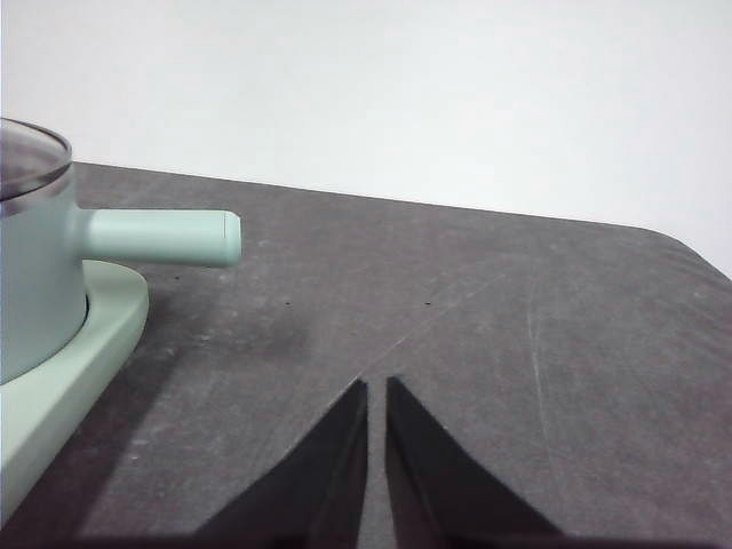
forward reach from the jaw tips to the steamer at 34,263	12.0 cm
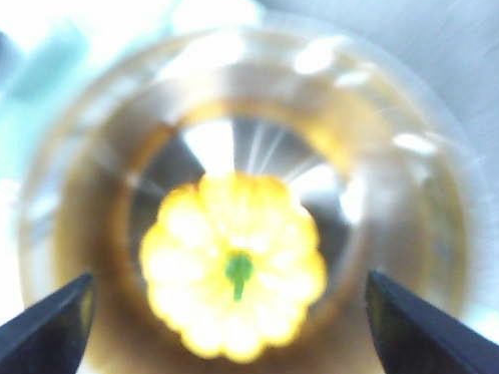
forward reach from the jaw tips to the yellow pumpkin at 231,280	4.9 cm
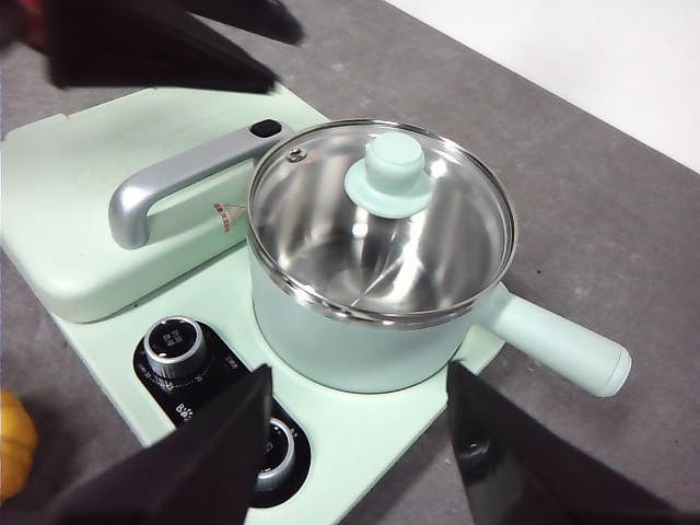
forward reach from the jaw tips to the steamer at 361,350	12.6 cm
